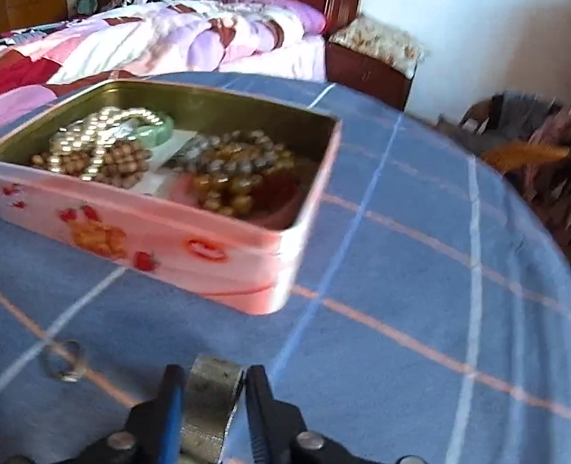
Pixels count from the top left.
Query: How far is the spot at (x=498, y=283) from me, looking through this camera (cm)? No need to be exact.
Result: Somewhere near 20 centimeters.
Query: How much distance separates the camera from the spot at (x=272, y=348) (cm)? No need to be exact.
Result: Its depth is about 14 centimeters.
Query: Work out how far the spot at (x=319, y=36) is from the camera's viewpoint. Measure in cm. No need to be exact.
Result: Depth: 176 centimeters.
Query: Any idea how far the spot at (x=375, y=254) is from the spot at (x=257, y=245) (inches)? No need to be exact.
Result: 4 inches
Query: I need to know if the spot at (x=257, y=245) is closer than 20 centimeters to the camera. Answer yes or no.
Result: yes
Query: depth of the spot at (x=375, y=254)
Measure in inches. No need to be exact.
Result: Roughly 8 inches.
